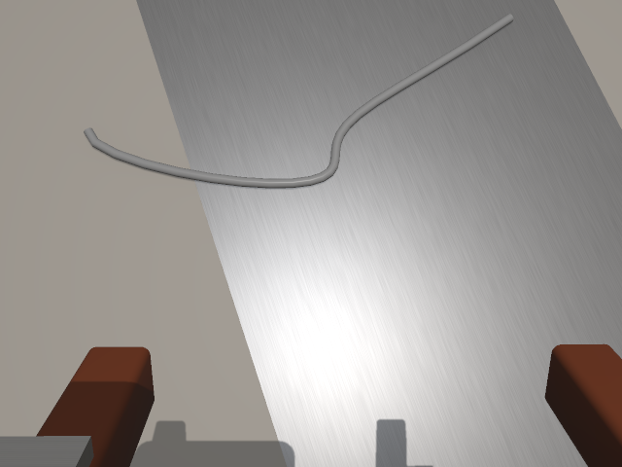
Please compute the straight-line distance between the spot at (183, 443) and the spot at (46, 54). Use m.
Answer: 0.244 m
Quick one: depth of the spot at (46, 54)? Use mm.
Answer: 378 mm
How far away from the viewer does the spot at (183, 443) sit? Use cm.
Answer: 32.0 cm
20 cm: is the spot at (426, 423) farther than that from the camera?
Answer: Yes
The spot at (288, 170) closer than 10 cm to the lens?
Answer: No
